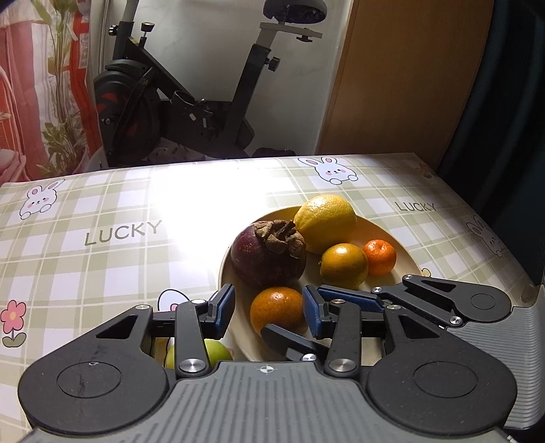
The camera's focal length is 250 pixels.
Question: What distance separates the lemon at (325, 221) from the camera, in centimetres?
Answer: The lemon at (325, 221) sits about 22.3 centimetres away.

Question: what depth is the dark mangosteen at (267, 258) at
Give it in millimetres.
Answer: 184 millimetres or so.

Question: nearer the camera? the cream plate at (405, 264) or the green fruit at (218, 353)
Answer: The green fruit is nearer the lens.

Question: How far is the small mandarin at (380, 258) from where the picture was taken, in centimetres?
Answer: The camera is 22.6 centimetres from the small mandarin at (380, 258).

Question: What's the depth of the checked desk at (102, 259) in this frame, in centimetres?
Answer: About 21.7 centimetres.

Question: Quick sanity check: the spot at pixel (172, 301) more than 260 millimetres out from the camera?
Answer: no

